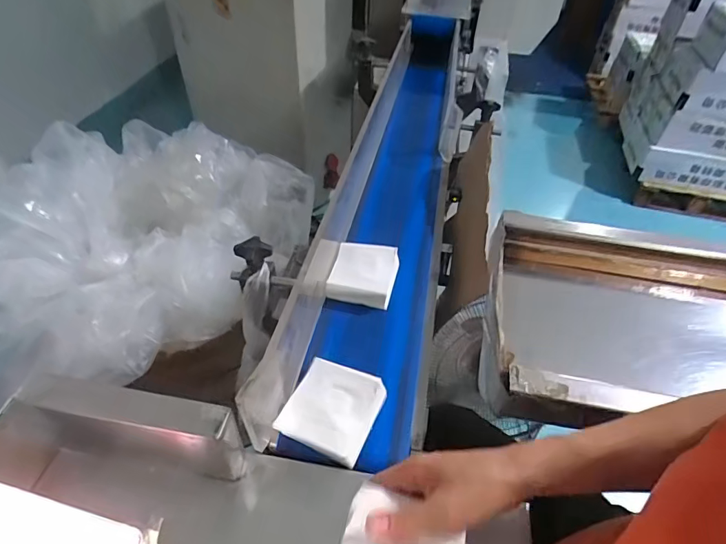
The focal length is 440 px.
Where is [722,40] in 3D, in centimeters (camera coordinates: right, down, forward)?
(144.2, -92.8, 178.5)

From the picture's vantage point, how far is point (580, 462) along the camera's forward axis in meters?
0.351

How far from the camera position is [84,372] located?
0.738 metres

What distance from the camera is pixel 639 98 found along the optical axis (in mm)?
2356

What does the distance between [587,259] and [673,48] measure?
2170 mm

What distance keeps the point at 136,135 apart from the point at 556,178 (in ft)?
6.880

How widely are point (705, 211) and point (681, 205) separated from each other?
0.117 metres

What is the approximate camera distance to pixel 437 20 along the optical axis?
46.32 inches

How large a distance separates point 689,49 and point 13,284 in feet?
8.482

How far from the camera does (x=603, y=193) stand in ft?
8.048

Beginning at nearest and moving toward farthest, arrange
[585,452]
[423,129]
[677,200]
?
[585,452] < [423,129] < [677,200]

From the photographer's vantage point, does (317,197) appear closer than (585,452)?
No

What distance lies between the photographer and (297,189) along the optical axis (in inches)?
43.34

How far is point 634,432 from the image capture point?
14.23 inches

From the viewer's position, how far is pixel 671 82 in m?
2.053

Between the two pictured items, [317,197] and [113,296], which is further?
[317,197]

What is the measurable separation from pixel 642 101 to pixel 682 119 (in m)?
0.389

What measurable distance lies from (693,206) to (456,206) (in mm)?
2129

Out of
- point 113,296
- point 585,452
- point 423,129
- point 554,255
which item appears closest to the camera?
point 585,452

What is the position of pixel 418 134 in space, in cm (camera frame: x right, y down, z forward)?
(16.8, -41.5, 134.4)

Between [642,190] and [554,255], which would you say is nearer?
[554,255]

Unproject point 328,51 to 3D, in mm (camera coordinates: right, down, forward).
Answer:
(-151, -961, 1935)

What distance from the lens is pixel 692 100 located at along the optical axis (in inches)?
75.86
